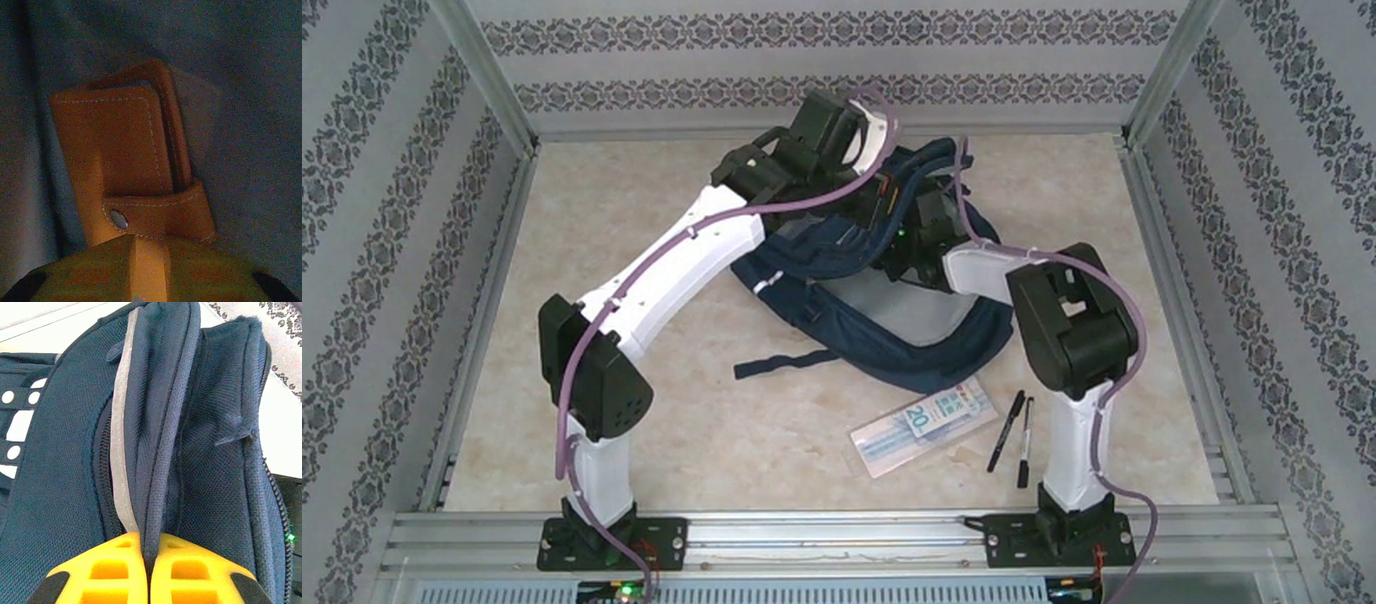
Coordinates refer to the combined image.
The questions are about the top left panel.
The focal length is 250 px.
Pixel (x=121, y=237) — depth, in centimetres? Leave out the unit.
8.6
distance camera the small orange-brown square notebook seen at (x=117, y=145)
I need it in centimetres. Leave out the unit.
8.7
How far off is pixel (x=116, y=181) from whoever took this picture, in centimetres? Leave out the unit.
9.3
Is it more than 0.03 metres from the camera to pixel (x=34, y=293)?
yes
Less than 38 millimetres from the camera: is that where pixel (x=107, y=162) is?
no
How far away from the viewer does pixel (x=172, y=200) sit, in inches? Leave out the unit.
3.2
